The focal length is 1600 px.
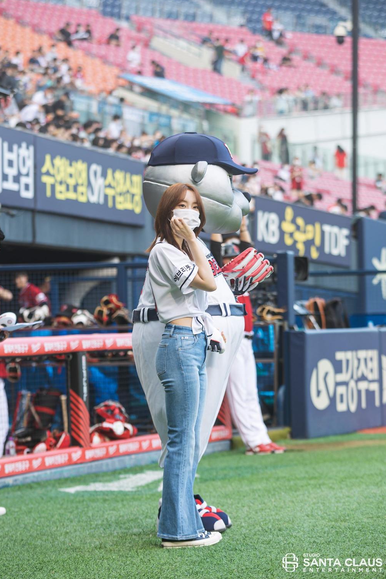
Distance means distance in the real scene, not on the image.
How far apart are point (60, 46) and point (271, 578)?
3462 cm

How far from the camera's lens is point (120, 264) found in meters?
15.1

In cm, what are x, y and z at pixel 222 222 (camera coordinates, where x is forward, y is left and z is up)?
(746, -14, 31)

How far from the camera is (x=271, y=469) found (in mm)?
10725

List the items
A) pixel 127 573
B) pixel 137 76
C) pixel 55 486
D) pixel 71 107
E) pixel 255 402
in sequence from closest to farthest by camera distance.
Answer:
pixel 127 573 → pixel 55 486 → pixel 255 402 → pixel 71 107 → pixel 137 76

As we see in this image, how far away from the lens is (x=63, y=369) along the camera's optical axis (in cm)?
1448

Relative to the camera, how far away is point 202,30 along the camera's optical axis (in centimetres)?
5604

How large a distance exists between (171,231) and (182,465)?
3.06 feet

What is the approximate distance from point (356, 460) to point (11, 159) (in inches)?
347

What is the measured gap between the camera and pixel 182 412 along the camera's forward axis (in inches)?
246

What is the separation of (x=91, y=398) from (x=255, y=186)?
18.7m

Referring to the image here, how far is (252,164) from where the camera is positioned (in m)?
35.2

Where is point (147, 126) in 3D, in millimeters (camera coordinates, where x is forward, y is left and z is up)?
(28722, 815, 2928)

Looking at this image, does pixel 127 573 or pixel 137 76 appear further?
pixel 137 76

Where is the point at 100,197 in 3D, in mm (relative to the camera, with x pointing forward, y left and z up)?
(21580, 1256, 1240)

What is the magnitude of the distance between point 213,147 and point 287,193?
30.0 meters

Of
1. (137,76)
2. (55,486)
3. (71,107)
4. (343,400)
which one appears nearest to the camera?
(55,486)

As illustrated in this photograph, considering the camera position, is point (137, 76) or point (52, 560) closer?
point (52, 560)

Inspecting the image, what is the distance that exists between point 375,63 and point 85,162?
39.0 meters

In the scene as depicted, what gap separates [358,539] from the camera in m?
6.47

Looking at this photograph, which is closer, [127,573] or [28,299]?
[127,573]

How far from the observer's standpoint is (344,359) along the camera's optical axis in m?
14.7

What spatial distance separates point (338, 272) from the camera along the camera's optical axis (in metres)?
17.5
